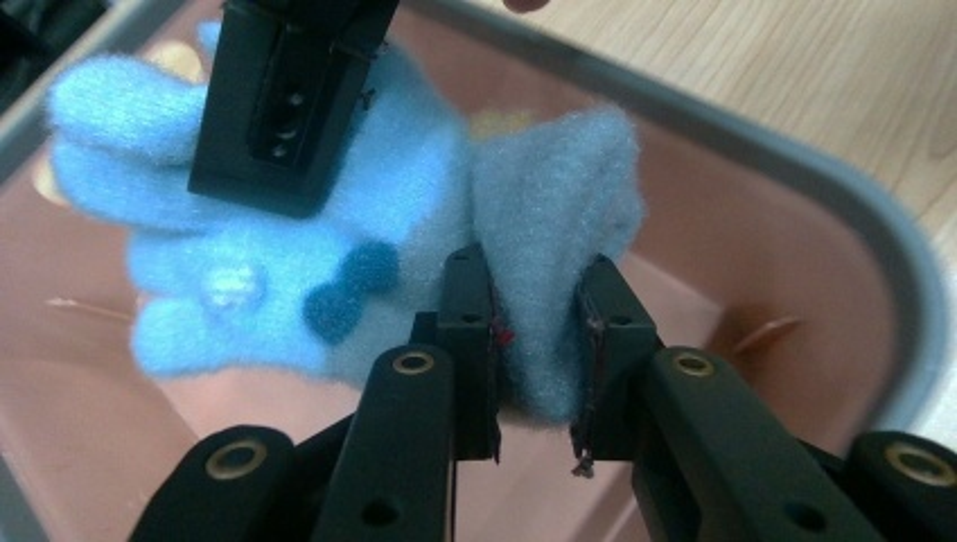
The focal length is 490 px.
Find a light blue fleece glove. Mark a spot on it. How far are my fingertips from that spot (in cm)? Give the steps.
Where the fingertips would meet: at (520, 303), depth ~ 11.4 cm
Light blue fleece glove: at (283, 292), depth ~ 10.3 cm
Forward = object depth - fingertip depth = 10.3 - 11.4 = -1.1 cm
Right of the fingertips ~ -5.1 cm
Down from the fingertips ~ -0.3 cm
Total distance = sqrt(forward**2 + right**2 + down**2) = sqrt((-1.1)**2 + (-5.1)**2 + (-0.3)**2) = 5.2 cm
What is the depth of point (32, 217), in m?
0.193
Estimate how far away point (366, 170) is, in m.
0.108
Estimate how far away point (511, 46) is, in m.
0.143
